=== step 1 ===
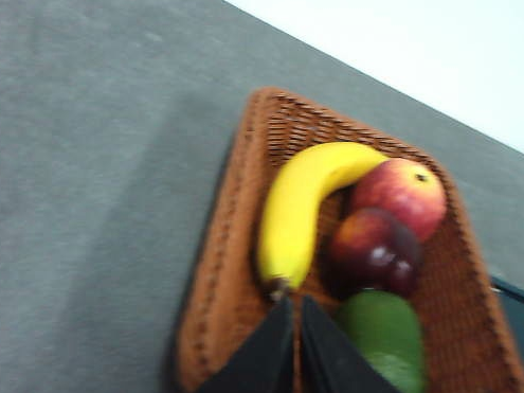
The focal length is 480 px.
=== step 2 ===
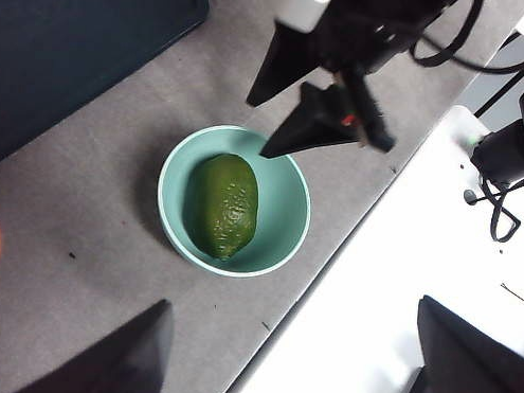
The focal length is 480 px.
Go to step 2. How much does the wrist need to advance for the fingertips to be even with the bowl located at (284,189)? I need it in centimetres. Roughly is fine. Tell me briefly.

Close to 28 cm.

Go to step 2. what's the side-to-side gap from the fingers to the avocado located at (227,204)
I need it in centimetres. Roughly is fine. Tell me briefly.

5 cm to the left to line up with the avocado located at (227,204).

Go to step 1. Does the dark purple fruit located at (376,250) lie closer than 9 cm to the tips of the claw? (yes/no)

No

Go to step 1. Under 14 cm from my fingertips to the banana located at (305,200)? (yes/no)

No

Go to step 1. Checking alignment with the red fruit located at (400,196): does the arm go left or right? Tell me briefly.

From what I can see, right.

